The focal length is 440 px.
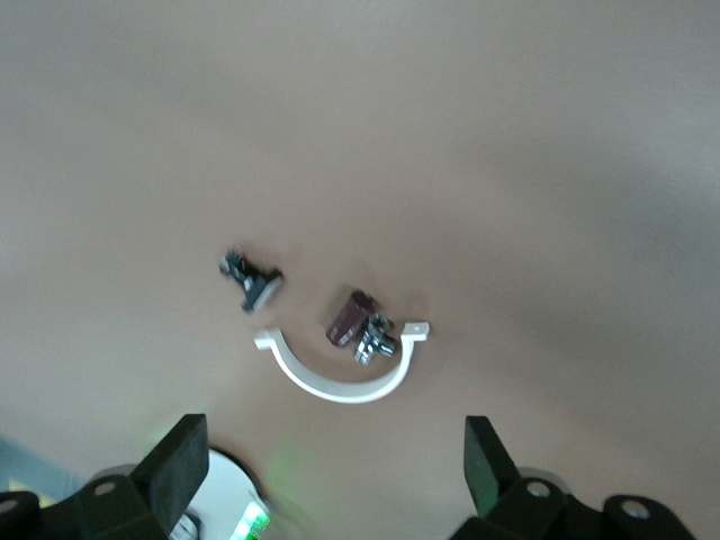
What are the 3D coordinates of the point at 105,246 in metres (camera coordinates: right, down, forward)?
(-0.306, -0.033, 0.512)

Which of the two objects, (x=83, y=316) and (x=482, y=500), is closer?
(x=482, y=500)

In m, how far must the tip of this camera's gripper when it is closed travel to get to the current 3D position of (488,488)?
0.06

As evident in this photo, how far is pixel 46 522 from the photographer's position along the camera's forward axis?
100mm

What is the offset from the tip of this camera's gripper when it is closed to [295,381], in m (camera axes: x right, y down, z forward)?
(-0.070, 0.063, 0.347)

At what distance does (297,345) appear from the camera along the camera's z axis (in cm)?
51.6

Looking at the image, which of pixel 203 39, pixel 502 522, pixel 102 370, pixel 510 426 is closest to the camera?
pixel 502 522

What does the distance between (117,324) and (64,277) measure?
0.09 meters

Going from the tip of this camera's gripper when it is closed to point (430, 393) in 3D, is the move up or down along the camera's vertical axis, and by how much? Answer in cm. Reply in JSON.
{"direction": "down", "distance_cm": 7.5}

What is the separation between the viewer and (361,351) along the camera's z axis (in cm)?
48.0

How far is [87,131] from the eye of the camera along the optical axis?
44.9cm

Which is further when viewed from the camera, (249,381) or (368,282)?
(249,381)

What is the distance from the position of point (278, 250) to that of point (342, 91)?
17.4 cm

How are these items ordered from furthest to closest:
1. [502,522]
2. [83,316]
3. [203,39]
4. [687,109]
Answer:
[83,316] > [203,39] > [687,109] > [502,522]

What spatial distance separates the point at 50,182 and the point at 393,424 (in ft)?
1.60

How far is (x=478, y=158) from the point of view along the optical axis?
38.0cm

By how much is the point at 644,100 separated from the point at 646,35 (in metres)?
0.05

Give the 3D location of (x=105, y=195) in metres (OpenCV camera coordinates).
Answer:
(-0.287, -0.088, 0.480)

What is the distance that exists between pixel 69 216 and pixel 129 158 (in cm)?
12.3

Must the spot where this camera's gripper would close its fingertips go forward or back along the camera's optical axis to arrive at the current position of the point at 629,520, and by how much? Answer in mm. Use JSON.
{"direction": "back", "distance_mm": 72}

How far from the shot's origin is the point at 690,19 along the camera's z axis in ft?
1.02

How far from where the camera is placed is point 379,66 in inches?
14.39

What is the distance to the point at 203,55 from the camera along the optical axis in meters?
0.39

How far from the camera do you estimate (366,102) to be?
38.1 centimetres

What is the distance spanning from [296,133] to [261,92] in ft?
0.15

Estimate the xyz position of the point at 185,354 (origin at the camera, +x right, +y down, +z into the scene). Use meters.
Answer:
(-0.231, 0.104, 0.562)

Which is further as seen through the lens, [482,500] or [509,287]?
[509,287]
